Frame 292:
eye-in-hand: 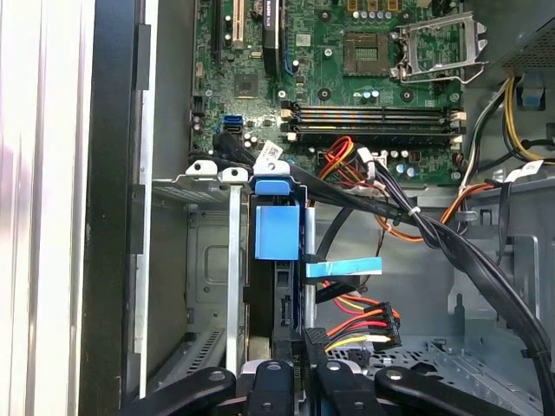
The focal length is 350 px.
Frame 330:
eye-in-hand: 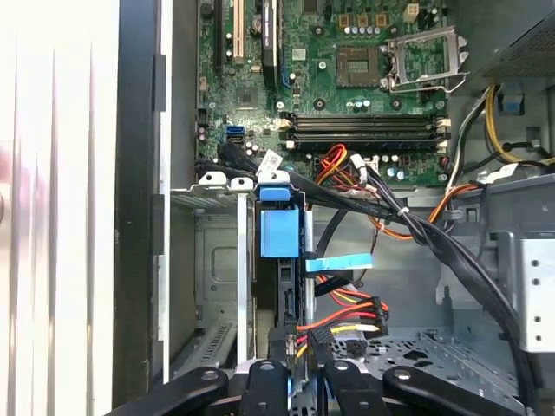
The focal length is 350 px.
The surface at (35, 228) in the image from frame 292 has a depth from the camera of 0.329m.
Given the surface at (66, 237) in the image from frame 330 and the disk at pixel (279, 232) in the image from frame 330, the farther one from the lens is the surface at (66, 237) in the image from frame 330.
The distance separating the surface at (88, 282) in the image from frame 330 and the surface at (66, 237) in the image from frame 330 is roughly 0.051m.
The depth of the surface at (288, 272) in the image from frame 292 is 0.171m.
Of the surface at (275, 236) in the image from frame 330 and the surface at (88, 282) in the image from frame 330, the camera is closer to the surface at (275, 236) in the image from frame 330.
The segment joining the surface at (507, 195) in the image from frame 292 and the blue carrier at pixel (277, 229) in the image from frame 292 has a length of 0.173m.
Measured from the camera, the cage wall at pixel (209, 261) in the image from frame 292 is 0.319m away.
